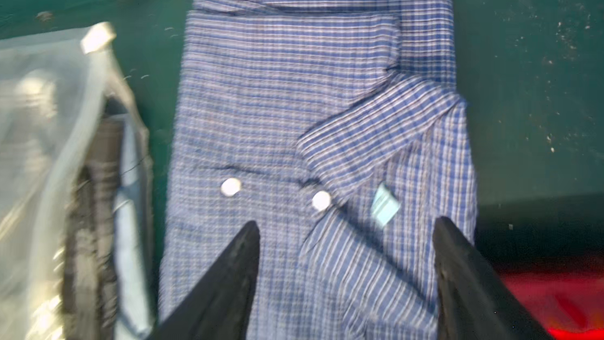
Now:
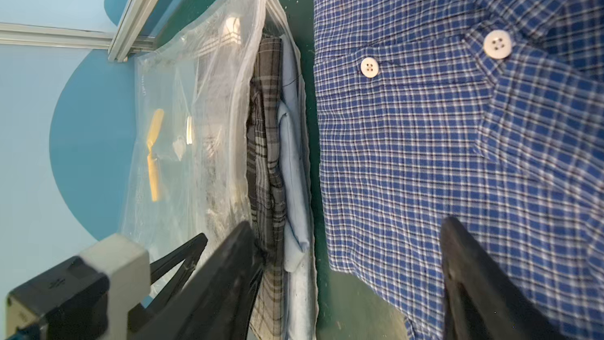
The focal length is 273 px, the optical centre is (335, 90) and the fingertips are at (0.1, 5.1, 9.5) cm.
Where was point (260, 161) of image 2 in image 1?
[85, 259]
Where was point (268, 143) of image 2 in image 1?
[100, 237]
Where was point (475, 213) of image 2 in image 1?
[291, 295]
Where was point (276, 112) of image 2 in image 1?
[112, 202]
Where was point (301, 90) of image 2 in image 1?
[146, 171]
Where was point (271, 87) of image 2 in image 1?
[107, 175]
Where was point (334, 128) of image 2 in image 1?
[188, 227]
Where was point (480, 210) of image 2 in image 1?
[294, 293]
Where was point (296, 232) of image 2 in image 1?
[133, 324]
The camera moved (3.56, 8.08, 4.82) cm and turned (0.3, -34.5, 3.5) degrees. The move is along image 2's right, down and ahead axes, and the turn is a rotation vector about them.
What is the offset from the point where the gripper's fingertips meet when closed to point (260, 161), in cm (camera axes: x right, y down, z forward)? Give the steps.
Same point in image 1: (85, 259)
Lens distortion: small, but non-square pixels can throw off triangulation
Depth ≈ 26.8 cm
Right of the camera ≈ -7.3 cm
Down from the camera ≈ 6.5 cm
From the fingertips = (right, down, depth) - fingertips = (-7.3, 6.5, 26.8) - (0.1, 5.1, 9.5) = (-7.4, 1.4, 17.3) cm
If I closed now, would that point be between the fingertips? no
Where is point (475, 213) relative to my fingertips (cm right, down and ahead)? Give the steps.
Same point in image 1: (291, 295)
Lens distortion: small, but non-square pixels can throw off triangulation
Depth ≈ 14.6 cm
Right of the camera ≈ 7.5 cm
Down from the camera ≈ 6.1 cm
From the fingertips = (right, down, depth) - fingertips = (7.5, 6.1, 14.6) - (0.1, 5.1, 9.5) = (7.4, 1.0, 5.1) cm
If I closed now, would that point be between the fingertips? no
